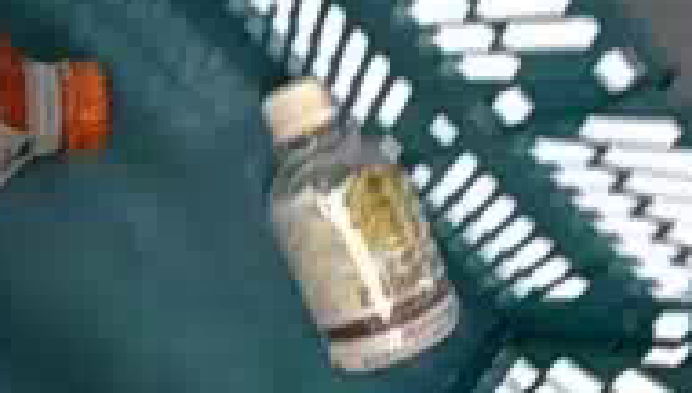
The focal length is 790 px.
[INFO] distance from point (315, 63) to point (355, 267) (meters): 0.10
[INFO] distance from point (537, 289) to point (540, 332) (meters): 0.03
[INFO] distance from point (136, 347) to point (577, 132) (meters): 0.21
